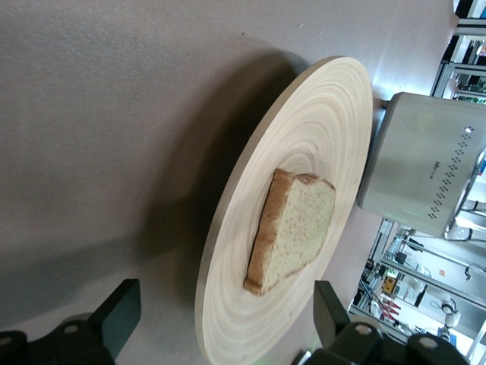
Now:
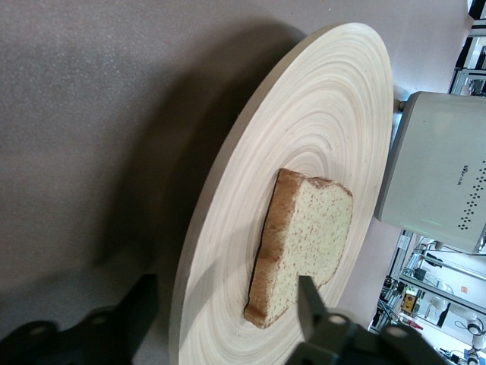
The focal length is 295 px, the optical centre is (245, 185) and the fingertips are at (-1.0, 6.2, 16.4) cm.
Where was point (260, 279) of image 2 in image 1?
[257, 257]
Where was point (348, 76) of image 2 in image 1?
[335, 93]
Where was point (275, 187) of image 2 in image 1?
[271, 184]
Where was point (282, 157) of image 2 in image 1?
[277, 160]
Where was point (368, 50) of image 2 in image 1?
[351, 73]
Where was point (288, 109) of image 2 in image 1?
[285, 124]
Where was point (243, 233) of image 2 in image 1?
[245, 221]
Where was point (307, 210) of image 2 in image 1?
[297, 202]
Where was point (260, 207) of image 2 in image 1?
[259, 200]
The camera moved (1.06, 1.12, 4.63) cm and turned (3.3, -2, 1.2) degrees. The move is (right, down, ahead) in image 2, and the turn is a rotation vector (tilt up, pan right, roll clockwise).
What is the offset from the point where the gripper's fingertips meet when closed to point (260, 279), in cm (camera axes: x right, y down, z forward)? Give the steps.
Match in image 1: (257, 257)
Lens distortion: small
With the camera's turn undone = (257, 257) rotated by (-3.3, 2, -1.2) degrees = (269, 275)
Disparity in x = 269 - 260 = 9 px, too small to triangulate
Depth ≈ 20.7 cm
Right of the camera = (x - centre x) * depth / focal length = (260 - 245) * 20.7 / 295 = 1.1 cm
Down from the camera = (y - centre y) * depth / focal length = (279 - 185) * 20.7 / 295 = 6.6 cm
Offset = (right, down, depth) - fingertips = (1.1, 6.6, 20.7) - (-1.0, 6.2, 16.4) = (2.1, 0.4, 4.3) cm
Between the fingers? no
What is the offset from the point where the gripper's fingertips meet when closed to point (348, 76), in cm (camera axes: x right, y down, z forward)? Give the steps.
Match in image 1: (335, 93)
Lens distortion: small
With the camera's turn undone = (335, 93) rotated by (-3.3, 2, -1.2) degrees = (343, 108)
Disparity in y = 108 - 76 = 32 px
Pixels from centre = 108 - 185 = -77 px
Depth = (focal length * move down - pixels from centre * move ahead) / disparity = (295 * 1.12 - (-77) * 4.63) / 32 = (330.4 - (-356.51)) / 32 = 686.91 / 32 = 21.5 cm
Right of the camera = (x - centre x) * depth / focal length = (348 - 245) * 21.5 / 295 = 7.5 cm
Down from the camera = (y - centre y) * depth / focal length = (76 - 185) * 21.5 / 295 = -7.9 cm
Offset = (right, down, depth) - fingertips = (7.5, -7.9, 21.5) - (-1.0, 6.2, 16.4) = (8.5, -14.1, 5.1) cm
Between the fingers? no
